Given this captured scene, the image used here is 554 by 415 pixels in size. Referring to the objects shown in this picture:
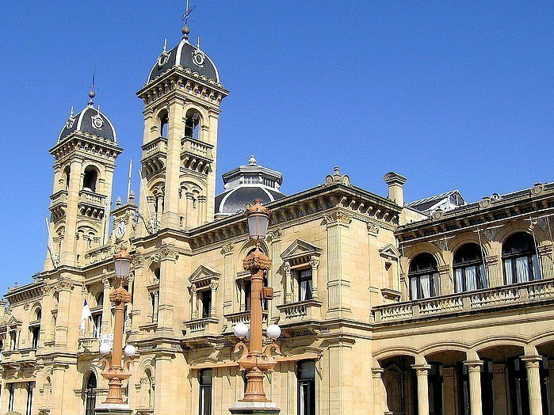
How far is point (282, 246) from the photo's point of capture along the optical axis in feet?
99.4

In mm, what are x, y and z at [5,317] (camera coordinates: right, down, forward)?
(-24959, 10163, 56994)

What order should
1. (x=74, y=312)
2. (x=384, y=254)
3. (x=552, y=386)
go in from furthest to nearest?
(x=74, y=312) → (x=384, y=254) → (x=552, y=386)

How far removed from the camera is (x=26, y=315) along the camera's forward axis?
49897mm

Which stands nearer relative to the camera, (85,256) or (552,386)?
(552,386)

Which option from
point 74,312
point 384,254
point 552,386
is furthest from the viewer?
point 74,312

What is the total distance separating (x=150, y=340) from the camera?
1335 inches

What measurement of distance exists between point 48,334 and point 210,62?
901 inches

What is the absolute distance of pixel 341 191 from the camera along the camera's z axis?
28165 millimetres

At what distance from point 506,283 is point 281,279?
32.4 feet

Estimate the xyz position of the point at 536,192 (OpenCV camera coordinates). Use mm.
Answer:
(10461, -602, 26111)

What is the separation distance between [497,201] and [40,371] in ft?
111

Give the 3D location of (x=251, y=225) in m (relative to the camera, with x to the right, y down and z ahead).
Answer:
(-0.72, 0.51, 17.74)

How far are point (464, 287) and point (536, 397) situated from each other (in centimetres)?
631

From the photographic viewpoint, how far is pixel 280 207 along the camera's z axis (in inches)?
1196

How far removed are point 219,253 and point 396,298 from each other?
9568 mm

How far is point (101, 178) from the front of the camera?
49362 millimetres

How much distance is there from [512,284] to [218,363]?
14605 mm

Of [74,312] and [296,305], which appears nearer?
[296,305]

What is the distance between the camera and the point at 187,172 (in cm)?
3726

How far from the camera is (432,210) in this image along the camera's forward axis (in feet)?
112

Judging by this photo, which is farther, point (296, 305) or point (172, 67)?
point (172, 67)

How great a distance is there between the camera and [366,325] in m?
27.8
